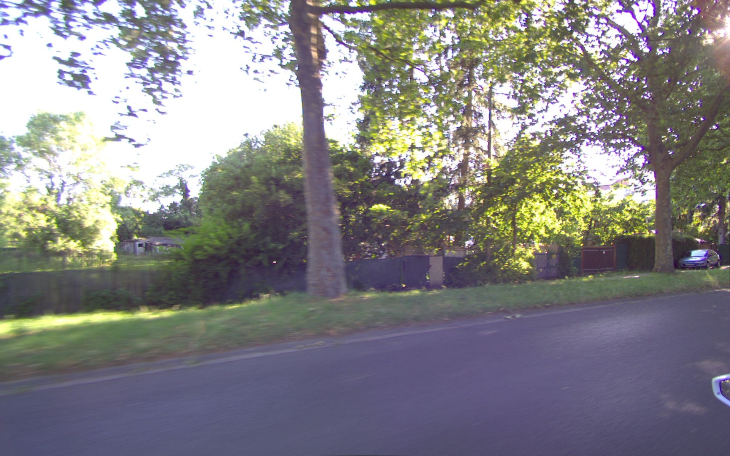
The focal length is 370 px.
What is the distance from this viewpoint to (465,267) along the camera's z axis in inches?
672

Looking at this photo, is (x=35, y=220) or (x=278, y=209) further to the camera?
(x=35, y=220)

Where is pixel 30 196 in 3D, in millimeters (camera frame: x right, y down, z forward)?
(-27853, -2749, 30889)

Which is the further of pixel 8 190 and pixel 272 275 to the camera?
pixel 8 190

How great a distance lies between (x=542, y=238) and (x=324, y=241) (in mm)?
20293

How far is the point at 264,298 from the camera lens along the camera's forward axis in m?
12.3

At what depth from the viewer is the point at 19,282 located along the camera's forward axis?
10120mm

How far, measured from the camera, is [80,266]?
10.7m

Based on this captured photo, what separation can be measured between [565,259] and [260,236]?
17.9 meters

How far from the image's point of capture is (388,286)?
16.0 meters

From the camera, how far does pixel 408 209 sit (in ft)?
55.8

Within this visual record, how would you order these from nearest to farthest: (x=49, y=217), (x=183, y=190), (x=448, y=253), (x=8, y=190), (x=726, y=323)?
(x=726, y=323), (x=448, y=253), (x=8, y=190), (x=49, y=217), (x=183, y=190)

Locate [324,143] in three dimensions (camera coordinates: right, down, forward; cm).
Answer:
(-83, -161, 718)

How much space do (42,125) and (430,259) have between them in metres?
37.2

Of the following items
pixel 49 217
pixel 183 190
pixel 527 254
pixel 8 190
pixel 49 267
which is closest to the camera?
pixel 49 267

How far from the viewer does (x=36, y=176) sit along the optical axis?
33.0 metres

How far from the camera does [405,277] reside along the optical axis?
1645 cm

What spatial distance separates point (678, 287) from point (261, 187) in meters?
12.8

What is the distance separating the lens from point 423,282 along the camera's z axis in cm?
1687

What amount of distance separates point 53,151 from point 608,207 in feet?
149

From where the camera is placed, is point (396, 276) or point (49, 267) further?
point (396, 276)

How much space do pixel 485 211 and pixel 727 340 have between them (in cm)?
1241

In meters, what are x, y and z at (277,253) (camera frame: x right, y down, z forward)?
(-3.21, 0.77, 13.27)
